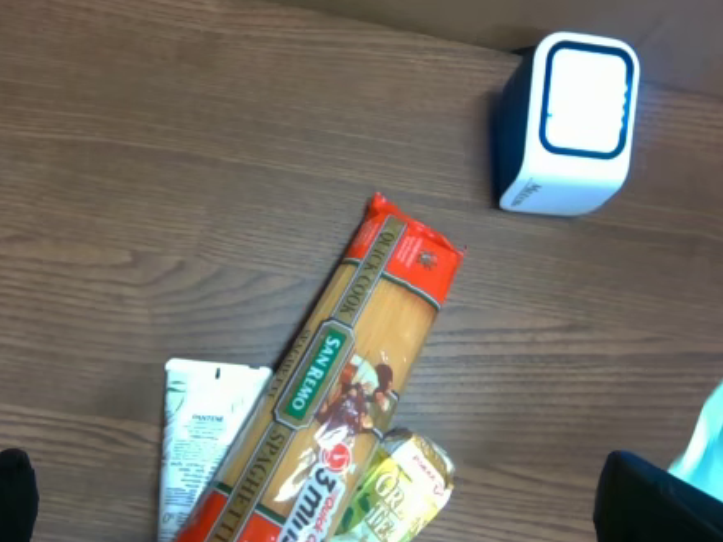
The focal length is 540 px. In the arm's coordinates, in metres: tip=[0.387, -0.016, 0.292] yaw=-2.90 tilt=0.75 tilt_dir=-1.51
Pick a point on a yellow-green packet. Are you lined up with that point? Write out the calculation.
Yellow-green packet: at (401, 495)
Where the gripper would land if lowered vertically: (242, 454)
Offset right in the image ≈ 0.103 m
Offset up in the image ≈ -0.024 m
Image right, in the arm's axes = (cos(yaw), sin(yaw)) = (cos(-2.90), sin(-2.90)) = (-0.971, -0.239)
Image up, in the arm's axes = (-sin(yaw), cos(yaw)) = (0.239, -0.971)
Move = offset right * image right + offset up * image up = 0.103 * (-0.971, -0.239) + (-0.024) * (0.239, -0.971) = (-0.106, -0.001) m
New position = tip + move = (0.387, -0.016) + (-0.106, -0.001) = (0.281, -0.017) m
Distance to move = sqrt((-0.106)^2 + (-0.001)^2) = 0.106 m
Lined up (within 0.02 m)? 0.106 >= 0.02, so no
